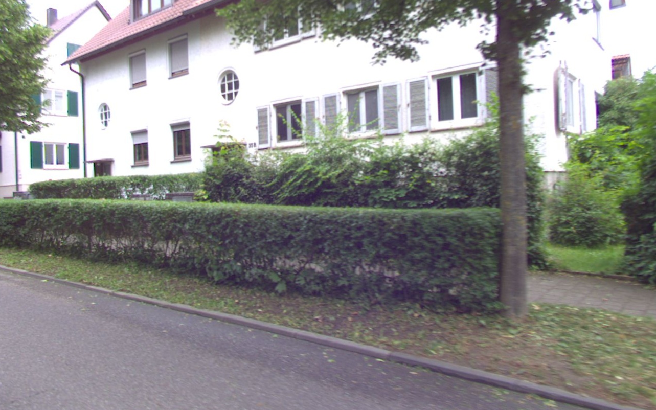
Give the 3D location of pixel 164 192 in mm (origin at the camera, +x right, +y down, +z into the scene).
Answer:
(-4768, -326, 14416)

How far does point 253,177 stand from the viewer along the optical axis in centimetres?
1077

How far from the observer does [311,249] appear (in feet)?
20.7

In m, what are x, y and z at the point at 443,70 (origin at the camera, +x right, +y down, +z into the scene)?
(2.54, -2.90, 11.54)

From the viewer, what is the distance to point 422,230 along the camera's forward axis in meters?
5.15

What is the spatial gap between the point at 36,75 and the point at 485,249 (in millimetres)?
13535

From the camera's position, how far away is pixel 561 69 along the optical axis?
445 inches

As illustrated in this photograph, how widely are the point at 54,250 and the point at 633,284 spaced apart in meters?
9.70

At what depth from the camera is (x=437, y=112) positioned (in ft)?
38.5

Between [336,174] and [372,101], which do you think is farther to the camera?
[372,101]

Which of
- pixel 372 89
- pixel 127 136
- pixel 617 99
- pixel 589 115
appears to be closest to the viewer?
pixel 372 89

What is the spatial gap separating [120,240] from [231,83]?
843 cm

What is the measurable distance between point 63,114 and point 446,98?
2213 centimetres

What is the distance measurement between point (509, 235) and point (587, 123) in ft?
33.0

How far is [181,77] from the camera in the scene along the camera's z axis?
16667 mm

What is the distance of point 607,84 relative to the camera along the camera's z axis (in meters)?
16.3

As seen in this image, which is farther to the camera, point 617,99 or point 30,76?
point 617,99

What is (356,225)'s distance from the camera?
5566 millimetres

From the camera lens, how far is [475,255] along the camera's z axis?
488cm

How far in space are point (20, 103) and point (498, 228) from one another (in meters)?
13.1

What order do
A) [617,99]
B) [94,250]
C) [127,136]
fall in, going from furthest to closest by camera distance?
[127,136] → [617,99] → [94,250]

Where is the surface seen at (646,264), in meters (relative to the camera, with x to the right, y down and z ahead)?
(4.10, 0.73, 7.18)

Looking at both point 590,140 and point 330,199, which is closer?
point 330,199
